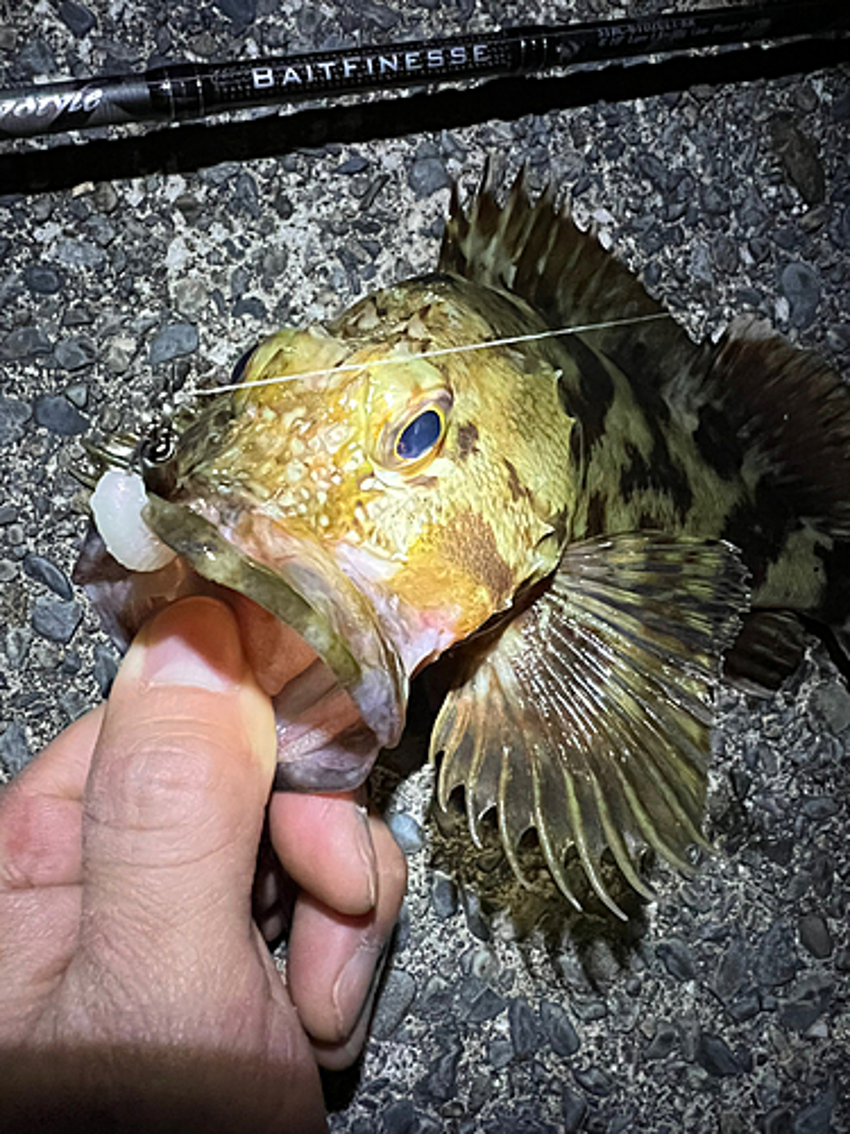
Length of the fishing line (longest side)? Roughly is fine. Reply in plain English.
The length of the fishing line is about 9 cm.

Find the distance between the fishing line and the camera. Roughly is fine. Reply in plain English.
The estimated depth of the fishing line from the camera is 32 cm.

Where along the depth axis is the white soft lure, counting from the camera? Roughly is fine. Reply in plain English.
Seen from the camera, the white soft lure lies at a depth of 29 cm.

